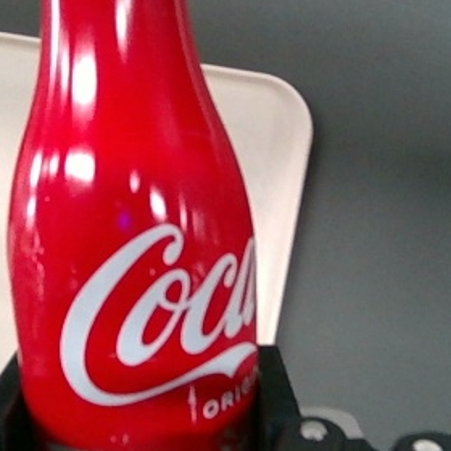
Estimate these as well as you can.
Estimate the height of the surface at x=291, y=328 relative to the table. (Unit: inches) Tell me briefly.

The surface at x=291, y=328 is 0.0 inches above the table.

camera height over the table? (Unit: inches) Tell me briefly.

The lens's height over the table is 15.2 inches.

